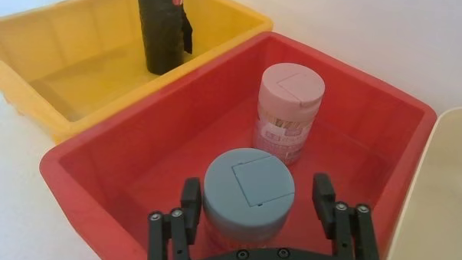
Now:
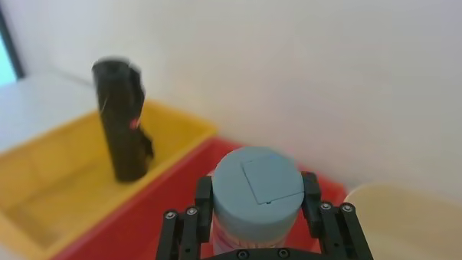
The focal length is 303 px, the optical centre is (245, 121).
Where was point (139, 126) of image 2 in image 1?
[182, 4]
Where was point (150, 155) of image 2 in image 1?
[189, 45]
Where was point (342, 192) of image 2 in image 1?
[429, 112]
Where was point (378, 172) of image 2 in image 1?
[456, 102]
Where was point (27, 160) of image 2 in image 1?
[50, 29]
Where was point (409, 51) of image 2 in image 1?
out of view
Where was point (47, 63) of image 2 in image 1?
out of view
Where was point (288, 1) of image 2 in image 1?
out of view
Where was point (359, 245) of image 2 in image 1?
on the gripper
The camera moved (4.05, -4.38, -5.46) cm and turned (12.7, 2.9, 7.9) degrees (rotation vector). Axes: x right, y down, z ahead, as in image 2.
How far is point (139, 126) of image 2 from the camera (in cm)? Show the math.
In image 1: (182, 4)
Lens distortion: small
With the camera's turn undone = (182, 4) rotated by (-12.7, -2.9, -7.9) degrees = (159, 85)
Disparity in y = 85 − 126 = -41 px
Pixels from centre = 85 − 121 = -36 px
Depth = (focal length × move down − pixels from centre × move ahead) ÷ disparity = (303 × (-4.38) − (-36) × (-5.46)) ÷ (-41) = (-1327.14 − 196.56) ÷ (-41) = -1523.7 ÷ (-41) = 37.2 cm
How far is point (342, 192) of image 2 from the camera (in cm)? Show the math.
In image 1: (429, 112)
Lens distortion: small
With the camera's turn undone = (429, 112) rotated by (-12.7, -2.9, -7.9) degrees = (412, 155)
Disparity in x = 412 − 342 = 70 px
Pixels from centre = 412 − 245 = 167 px
Depth = (focal length × move right − pixels from centre × move ahead) ÷ disparity = (303 × 4.05 − 167 × (-5.46)) ÷ 70 = (1227.15 − (-911.82)) ÷ 70 = 2138.97 ÷ 70 = 30.6 cm
